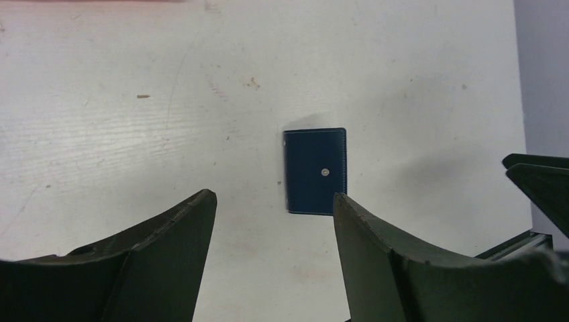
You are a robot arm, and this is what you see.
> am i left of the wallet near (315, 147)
yes
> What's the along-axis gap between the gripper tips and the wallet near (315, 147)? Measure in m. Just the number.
0.161
